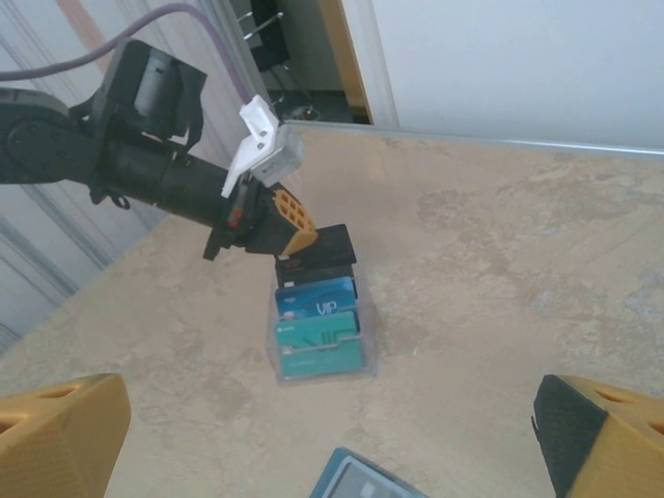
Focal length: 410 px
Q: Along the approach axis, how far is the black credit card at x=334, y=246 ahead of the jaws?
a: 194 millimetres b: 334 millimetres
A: b
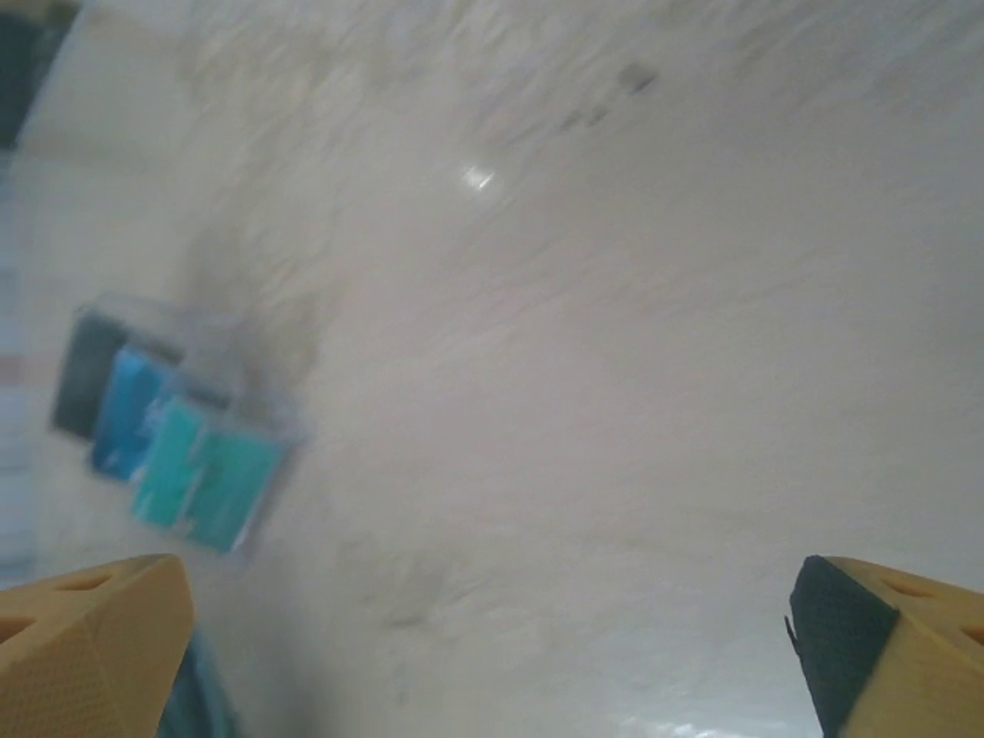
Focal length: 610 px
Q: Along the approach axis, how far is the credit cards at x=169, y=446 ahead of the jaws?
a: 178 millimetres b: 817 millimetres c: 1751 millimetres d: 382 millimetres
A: a
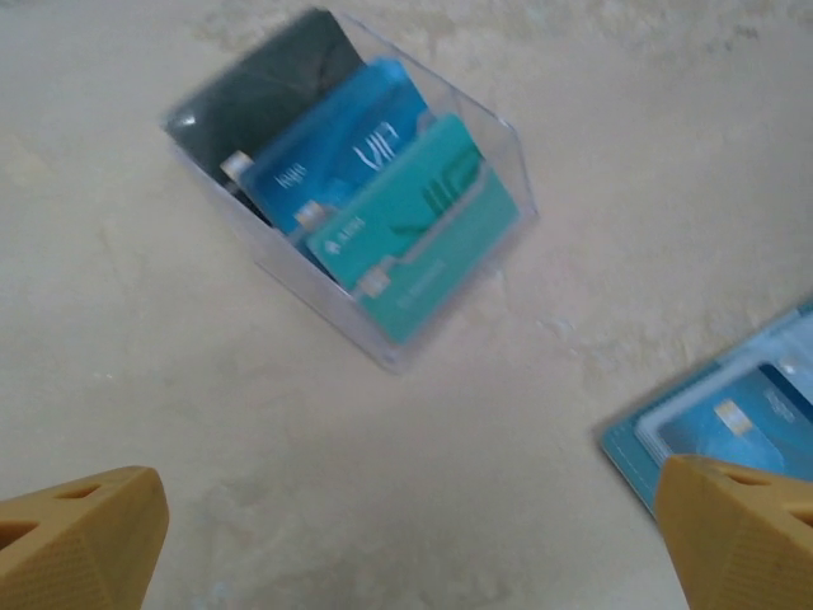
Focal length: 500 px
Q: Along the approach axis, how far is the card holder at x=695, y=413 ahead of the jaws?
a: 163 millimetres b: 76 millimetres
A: b
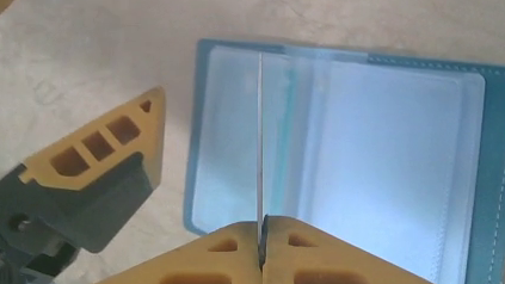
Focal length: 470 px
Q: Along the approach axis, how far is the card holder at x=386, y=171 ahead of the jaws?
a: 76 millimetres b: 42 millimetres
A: a
